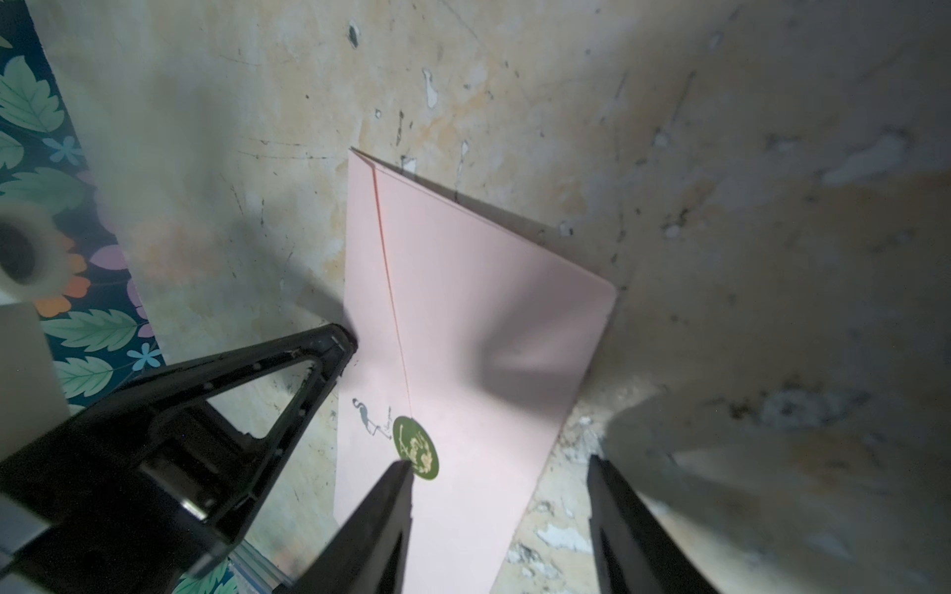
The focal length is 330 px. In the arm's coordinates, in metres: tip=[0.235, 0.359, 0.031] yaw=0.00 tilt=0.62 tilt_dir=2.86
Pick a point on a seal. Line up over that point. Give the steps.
Seal: pixel (416, 447)
Spot straight below the gripper: (527, 435)
Error right in the picture ≈ -0.054 m
Error up in the picture ≈ -0.031 m
Picture right, in the arm's axes = (cos(yaw), sin(yaw)) = (cos(0.00), sin(0.00)) = (1.000, 0.000)
Picture up, in the arm's axes = (-sin(yaw), cos(yaw)) = (0.000, 1.000)
Move = error right * picture right + error up * picture up = -0.054 * (1.000, 0.000) + (-0.031) * (0.000, 1.000) = (-0.054, -0.031) m
New position = tip + move = (0.235, 0.359) + (-0.054, -0.031) = (0.181, 0.328) m
Distance to move = sqrt((-0.054)^2 + (-0.031)^2) = 0.062 m
Lined up already (within 0.02 m)? 0.062 >= 0.02, so no
